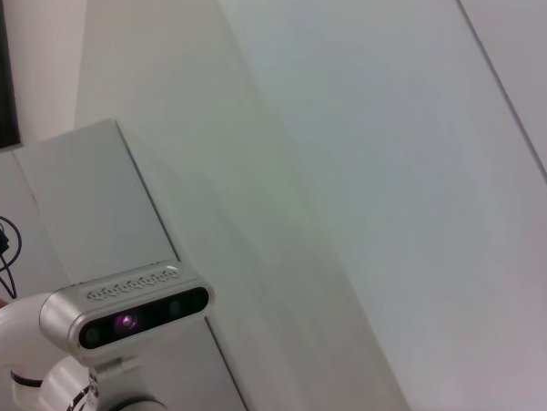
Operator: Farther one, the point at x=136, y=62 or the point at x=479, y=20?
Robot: The point at x=136, y=62 is further away.
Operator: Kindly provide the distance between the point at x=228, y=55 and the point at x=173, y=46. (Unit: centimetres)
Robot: About 19.6 centimetres.
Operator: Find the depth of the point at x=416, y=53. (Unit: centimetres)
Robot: 51.7 centimetres.
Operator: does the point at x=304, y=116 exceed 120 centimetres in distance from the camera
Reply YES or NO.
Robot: NO
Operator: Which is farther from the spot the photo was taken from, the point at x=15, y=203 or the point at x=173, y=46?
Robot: The point at x=15, y=203 is further away.
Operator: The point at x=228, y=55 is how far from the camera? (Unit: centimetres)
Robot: The camera is 84.9 centimetres from the point at x=228, y=55.
